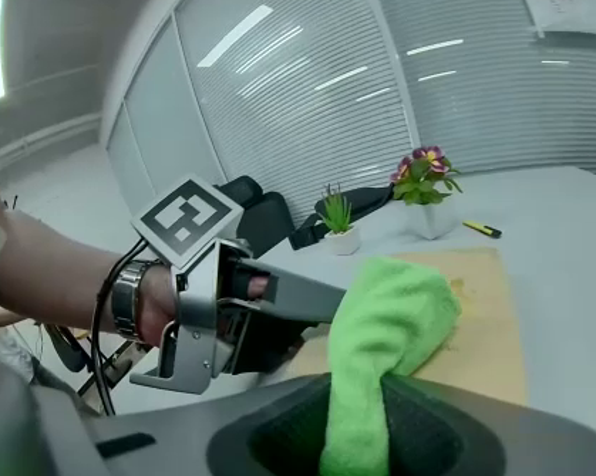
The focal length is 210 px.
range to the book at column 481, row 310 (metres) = 0.104
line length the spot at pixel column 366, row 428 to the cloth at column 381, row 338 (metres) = 0.046
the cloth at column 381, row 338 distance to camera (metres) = 0.093
